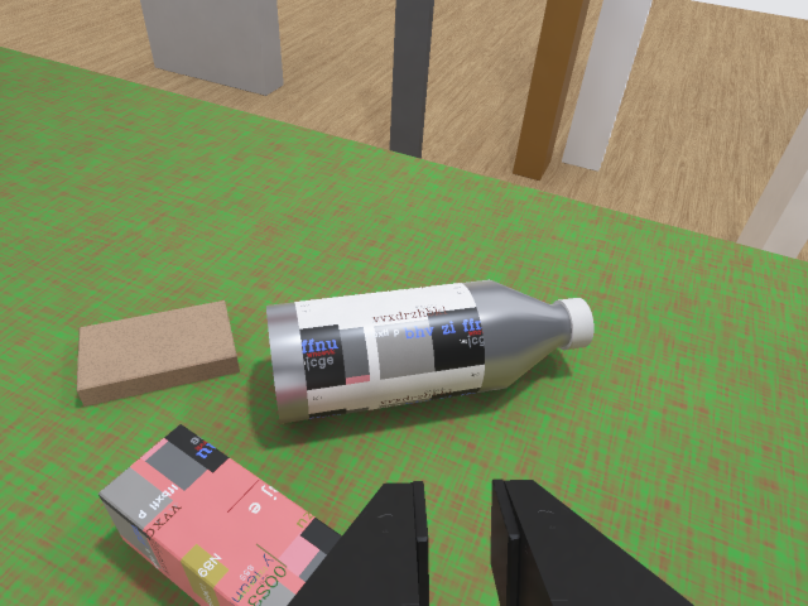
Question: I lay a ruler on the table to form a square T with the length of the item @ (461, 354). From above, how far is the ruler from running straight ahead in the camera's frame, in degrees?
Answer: 14

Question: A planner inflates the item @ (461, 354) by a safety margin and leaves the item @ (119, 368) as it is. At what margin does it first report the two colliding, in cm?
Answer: 2

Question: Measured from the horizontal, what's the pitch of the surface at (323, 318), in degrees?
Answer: 4

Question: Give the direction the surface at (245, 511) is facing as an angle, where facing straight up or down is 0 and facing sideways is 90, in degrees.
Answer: 0

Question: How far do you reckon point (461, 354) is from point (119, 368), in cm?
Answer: 19

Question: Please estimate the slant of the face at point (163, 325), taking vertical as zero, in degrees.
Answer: 90

